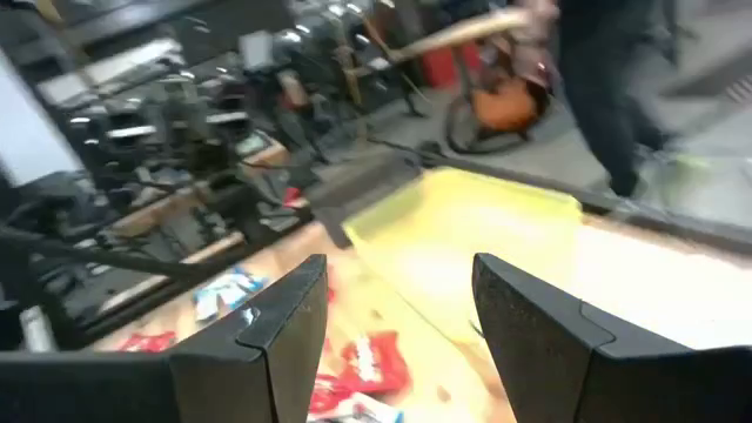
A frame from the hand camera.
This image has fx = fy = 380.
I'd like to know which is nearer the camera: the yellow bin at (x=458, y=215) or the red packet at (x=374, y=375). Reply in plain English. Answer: Of the yellow bin at (x=458, y=215) and the red packet at (x=374, y=375), the camera is closer to the red packet.
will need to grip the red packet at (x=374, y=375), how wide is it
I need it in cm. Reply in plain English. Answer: Measured across, the red packet at (x=374, y=375) comes to 5.9 cm.
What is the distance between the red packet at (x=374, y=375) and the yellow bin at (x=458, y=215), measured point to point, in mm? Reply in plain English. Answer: A straight line from the red packet at (x=374, y=375) to the yellow bin at (x=458, y=215) would be 298 mm long.
